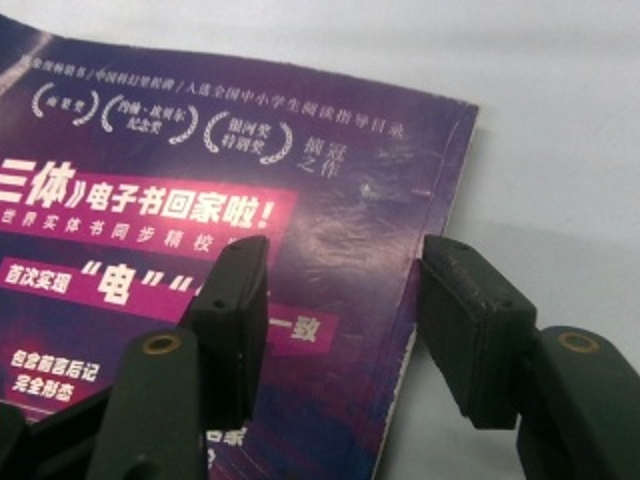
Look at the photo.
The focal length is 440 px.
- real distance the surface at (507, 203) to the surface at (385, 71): 60 millimetres
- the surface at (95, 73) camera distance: 150 millimetres
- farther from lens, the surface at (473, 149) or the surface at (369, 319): the surface at (473, 149)
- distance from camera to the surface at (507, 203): 123 millimetres
